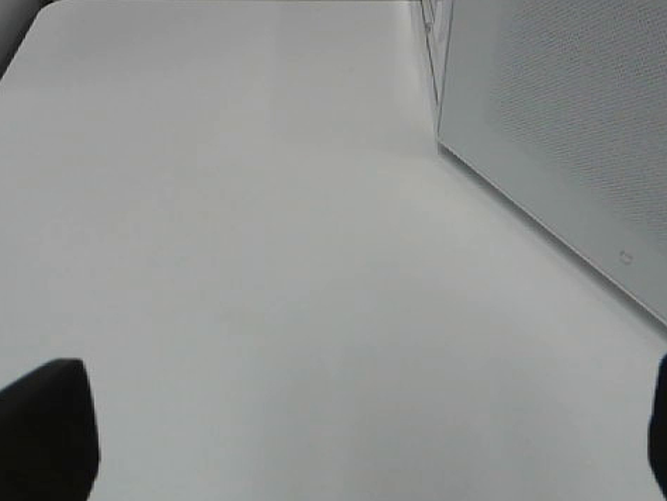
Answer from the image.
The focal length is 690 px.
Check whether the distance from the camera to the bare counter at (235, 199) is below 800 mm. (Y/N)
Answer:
Y
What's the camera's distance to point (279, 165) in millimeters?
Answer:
525
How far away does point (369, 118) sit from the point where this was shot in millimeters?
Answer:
557
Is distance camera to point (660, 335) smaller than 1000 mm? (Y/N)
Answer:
Y
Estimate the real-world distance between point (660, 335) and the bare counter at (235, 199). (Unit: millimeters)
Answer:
295
